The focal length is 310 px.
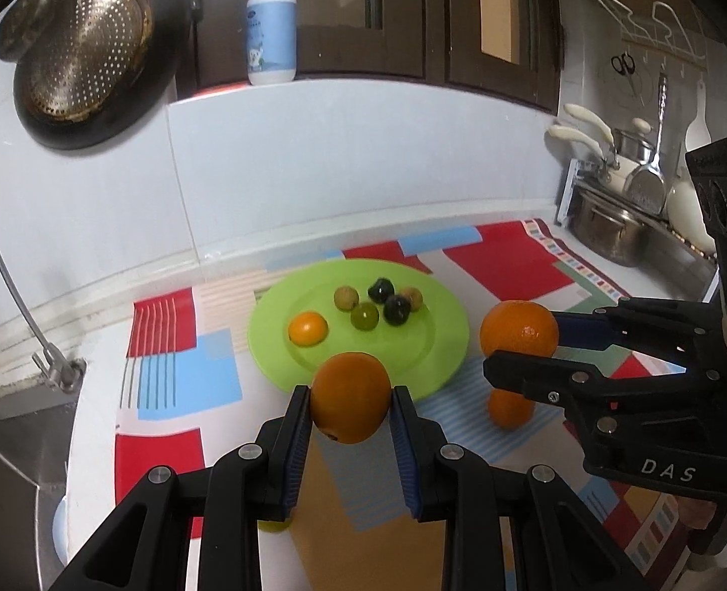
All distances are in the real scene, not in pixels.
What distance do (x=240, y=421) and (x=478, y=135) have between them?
0.51 metres

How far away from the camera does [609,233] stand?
18.47 inches

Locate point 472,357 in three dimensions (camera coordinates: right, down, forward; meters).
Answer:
(0.109, 0.060, 0.289)

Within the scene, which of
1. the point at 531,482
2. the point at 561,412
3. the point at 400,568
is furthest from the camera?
the point at 561,412

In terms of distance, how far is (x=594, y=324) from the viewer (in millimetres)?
124

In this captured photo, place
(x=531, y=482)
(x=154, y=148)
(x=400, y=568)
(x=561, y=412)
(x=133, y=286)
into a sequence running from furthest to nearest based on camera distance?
(x=133, y=286) > (x=154, y=148) > (x=561, y=412) > (x=400, y=568) > (x=531, y=482)

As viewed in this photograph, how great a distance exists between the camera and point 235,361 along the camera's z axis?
280 millimetres

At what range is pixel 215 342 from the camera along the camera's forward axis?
0.983ft

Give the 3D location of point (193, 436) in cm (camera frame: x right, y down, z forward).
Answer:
(-14.1, 11.6, 20.9)

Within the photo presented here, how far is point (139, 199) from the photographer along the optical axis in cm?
28.0

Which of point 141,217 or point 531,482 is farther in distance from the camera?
point 141,217

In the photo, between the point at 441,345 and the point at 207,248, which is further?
the point at 207,248

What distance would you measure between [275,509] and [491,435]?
0.21 meters

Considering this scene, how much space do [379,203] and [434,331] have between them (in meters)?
0.22

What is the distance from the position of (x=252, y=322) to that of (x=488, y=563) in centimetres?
29.2

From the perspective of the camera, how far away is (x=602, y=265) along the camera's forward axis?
0.47 metres

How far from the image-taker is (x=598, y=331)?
0.12 m

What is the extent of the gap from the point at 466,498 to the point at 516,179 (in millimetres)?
597

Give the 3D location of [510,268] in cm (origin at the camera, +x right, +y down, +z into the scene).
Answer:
(22.4, -4.3, 43.1)

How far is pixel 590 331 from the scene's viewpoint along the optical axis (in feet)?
0.41

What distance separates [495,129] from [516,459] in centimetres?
48.2

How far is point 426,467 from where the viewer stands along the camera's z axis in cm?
7.2

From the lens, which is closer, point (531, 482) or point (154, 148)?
point (531, 482)
